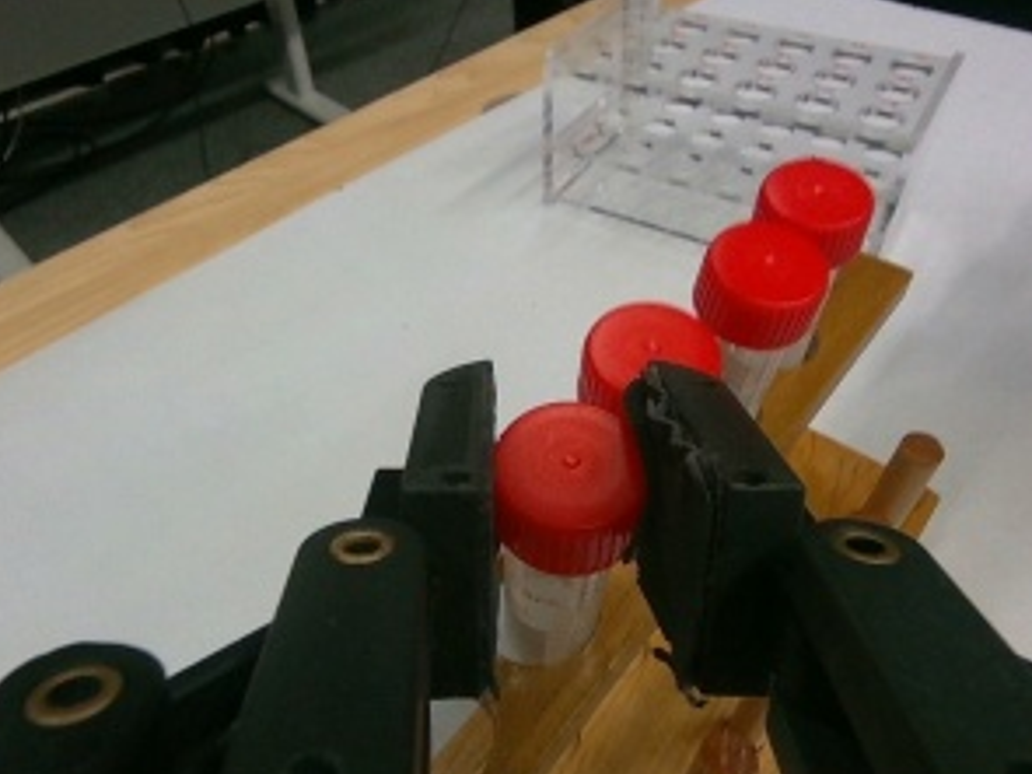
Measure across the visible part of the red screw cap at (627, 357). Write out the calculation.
Real size ≈ 1.7 cm
Opposite edges: (581, 377), (700, 326)
Apparent size = √((700 − 581)² + (377 − 326)²) = 129 px
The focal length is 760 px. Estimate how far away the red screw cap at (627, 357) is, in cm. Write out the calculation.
Depth = focal length × real size / apparent size = 760 × 1.7 / 129 = 10.0 cm
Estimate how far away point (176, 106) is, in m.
1.823
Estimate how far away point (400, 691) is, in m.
0.054
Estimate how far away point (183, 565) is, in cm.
24.4
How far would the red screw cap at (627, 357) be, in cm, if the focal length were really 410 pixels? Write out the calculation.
Depth = focal length × real size / apparent size = 410 × 1.7 / 129 = 5.4 cm
